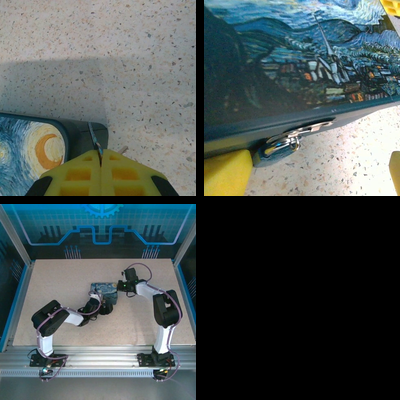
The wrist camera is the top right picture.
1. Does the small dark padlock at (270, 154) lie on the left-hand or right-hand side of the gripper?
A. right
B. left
B
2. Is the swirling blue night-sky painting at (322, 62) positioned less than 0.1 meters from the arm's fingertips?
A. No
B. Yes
B
